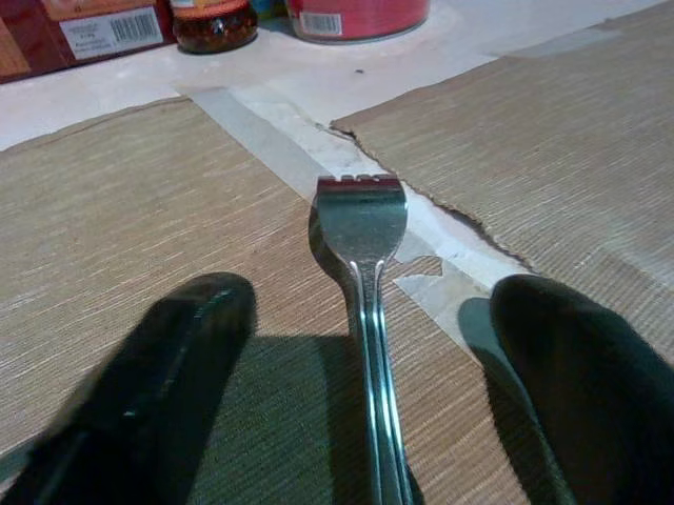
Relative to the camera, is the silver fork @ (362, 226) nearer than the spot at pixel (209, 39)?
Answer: yes
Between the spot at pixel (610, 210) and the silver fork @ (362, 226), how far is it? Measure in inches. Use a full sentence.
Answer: The real-world distance between the silver fork @ (362, 226) and the spot at pixel (610, 210) is approximately 3.4 in.
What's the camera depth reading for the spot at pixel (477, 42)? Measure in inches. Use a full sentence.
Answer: Looking through the camera, the spot at pixel (477, 42) is about 10.4 in away.
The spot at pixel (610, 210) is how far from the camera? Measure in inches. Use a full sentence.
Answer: From the look of it, the spot at pixel (610, 210) is 5.5 in from the camera.
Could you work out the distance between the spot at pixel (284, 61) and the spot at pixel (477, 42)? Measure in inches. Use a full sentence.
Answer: The spot at pixel (477, 42) lies at a distance from the spot at pixel (284, 61) of about 4.8 in.
